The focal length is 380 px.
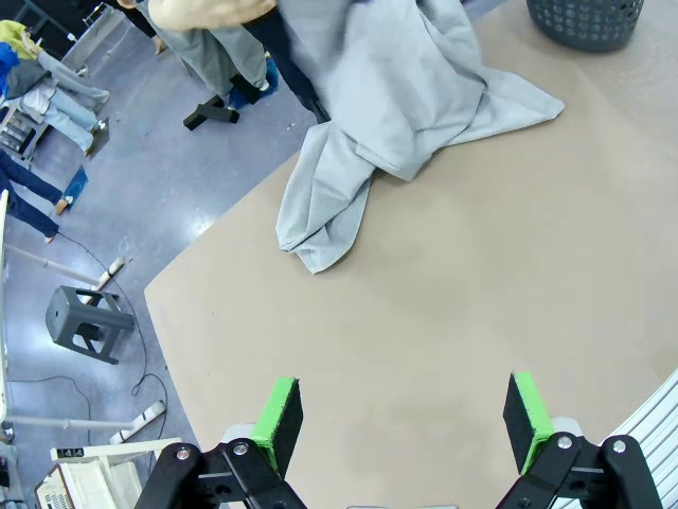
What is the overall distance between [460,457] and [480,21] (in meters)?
0.66

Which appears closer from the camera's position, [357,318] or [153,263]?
[357,318]

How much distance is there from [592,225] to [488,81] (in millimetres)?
261

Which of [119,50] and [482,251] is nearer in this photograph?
[482,251]

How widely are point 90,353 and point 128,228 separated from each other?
31.99 inches

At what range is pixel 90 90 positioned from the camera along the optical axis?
2.72 meters

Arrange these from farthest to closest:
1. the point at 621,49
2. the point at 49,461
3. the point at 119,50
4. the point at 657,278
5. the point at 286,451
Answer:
the point at 119,50
the point at 49,461
the point at 621,49
the point at 657,278
the point at 286,451

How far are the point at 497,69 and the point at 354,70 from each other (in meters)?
0.22

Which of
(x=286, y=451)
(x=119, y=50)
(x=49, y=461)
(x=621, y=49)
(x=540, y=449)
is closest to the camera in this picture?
(x=540, y=449)

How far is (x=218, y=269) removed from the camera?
594 mm

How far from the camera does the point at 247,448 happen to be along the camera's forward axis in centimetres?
8.8

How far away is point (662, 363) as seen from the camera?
1.027ft

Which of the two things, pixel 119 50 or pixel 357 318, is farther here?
pixel 119 50

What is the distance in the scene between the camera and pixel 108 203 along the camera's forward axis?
7.626ft

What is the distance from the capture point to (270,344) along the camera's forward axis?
51.9 centimetres

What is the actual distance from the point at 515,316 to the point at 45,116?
333.7 cm

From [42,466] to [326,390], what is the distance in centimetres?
299.6

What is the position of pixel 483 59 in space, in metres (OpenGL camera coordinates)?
(0.229, 0.313, -0.516)

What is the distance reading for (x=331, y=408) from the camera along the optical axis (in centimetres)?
45.9

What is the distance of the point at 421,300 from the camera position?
455 mm

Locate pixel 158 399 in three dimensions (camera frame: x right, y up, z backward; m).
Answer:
(-0.885, -0.688, -1.665)

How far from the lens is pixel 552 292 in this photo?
1.293 feet

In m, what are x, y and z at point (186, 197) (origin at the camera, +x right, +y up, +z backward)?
(-0.828, 0.339, -1.979)
